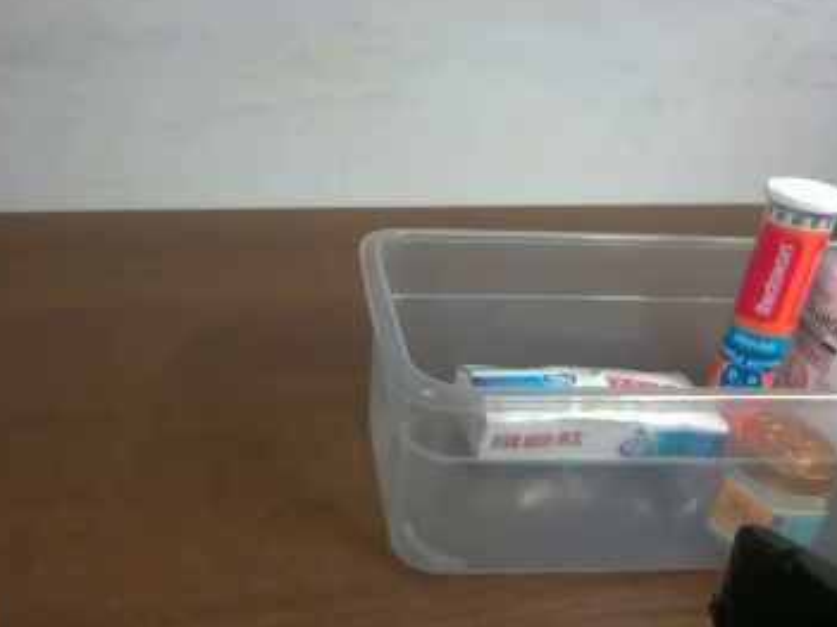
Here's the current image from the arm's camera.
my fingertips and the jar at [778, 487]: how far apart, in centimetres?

26.9 centimetres.

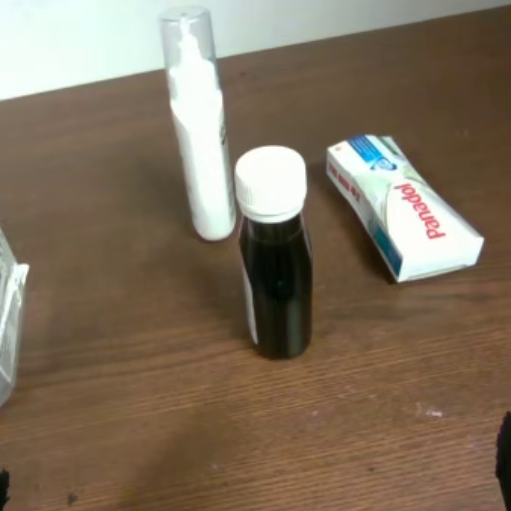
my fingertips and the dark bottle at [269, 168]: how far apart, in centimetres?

13.7 centimetres.

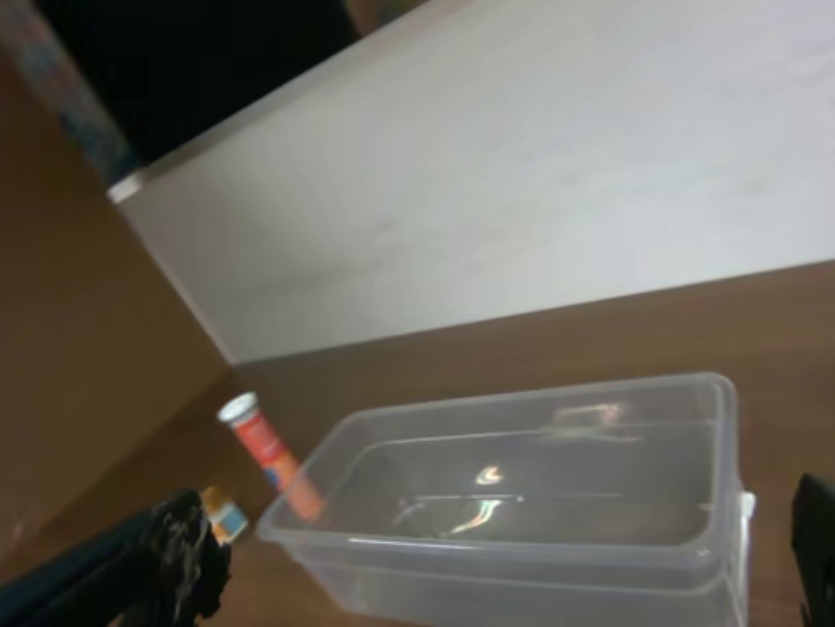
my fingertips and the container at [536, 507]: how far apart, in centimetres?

36.9 centimetres.

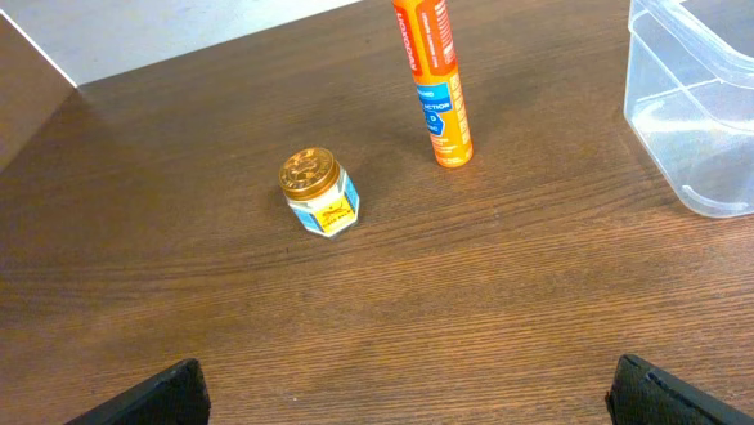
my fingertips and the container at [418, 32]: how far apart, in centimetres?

19.6 centimetres.

